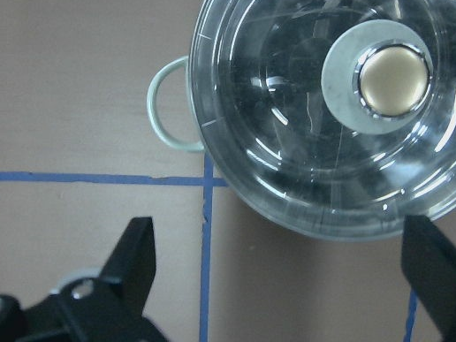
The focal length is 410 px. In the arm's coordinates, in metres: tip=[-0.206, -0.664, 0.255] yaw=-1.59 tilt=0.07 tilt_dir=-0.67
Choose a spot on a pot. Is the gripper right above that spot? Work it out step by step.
Pot: pixel (353, 64)
Where the gripper would land: (255, 134)
Gap right in the image ≈ 0.055 m
Gap up in the image ≈ 0.062 m
Image right, in the arm's axes = (cos(yaw), sin(yaw)) = (cos(-1.59), sin(-1.59)) = (-0.019, -1.000)
Image up, in the arm's axes = (-sin(yaw), cos(yaw)) = (1.000, -0.019)
Move = gap right × image right + gap up × image up = 0.055 × (-0.019, -1.000) + 0.062 × (1.000, -0.019) = (0.061, -0.056) m
Goal = tip + move = (-0.206, -0.664) + (0.061, -0.056) = (-0.145, -0.720) m
Distance to move = √(0.061² + (-0.056)²) = 0.083 m
Lined up (within 0.02 m)? 0.083 ≥ 0.02, so no
